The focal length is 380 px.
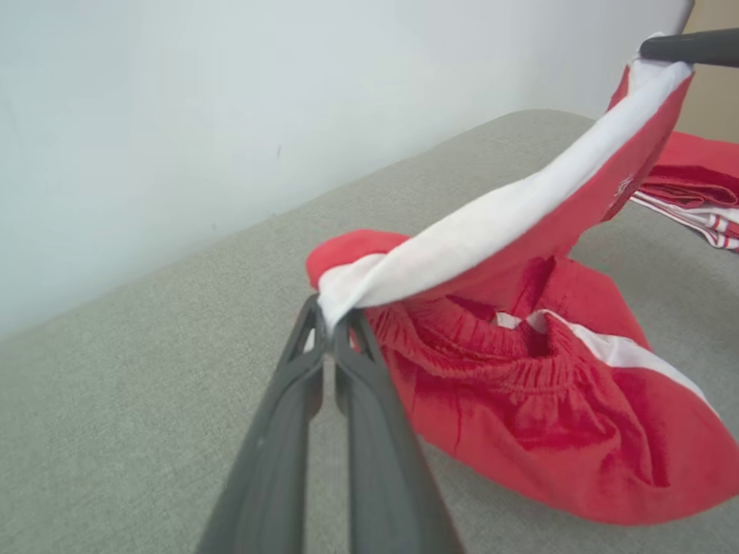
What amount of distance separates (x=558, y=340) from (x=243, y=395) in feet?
0.60

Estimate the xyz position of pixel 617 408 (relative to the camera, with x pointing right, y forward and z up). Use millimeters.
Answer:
(113, 184, -60)

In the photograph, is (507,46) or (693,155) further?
(507,46)

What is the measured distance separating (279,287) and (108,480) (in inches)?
6.63

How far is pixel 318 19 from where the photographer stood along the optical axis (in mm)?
438

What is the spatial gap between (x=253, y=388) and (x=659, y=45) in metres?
0.32

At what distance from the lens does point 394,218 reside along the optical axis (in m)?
0.37

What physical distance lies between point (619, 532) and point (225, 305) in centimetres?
27.6

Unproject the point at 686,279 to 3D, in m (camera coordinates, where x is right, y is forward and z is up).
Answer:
(0.249, 0.317, -0.002)

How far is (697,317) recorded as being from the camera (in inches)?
11.47

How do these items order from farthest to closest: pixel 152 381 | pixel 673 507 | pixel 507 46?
pixel 507 46, pixel 152 381, pixel 673 507

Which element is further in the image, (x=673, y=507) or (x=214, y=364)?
(x=214, y=364)

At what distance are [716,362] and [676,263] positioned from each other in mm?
95

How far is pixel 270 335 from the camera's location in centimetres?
26.4

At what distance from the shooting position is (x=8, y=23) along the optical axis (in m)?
0.26

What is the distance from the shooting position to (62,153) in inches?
13.33

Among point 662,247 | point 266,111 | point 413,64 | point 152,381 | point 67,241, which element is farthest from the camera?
point 413,64

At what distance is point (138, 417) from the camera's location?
0.22 m

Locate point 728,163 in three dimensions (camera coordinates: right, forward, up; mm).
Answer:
(343, 380, 109)

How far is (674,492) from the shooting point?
174 millimetres

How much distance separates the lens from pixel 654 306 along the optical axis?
0.972 ft

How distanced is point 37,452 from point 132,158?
30.9 cm

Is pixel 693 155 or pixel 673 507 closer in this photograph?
pixel 673 507
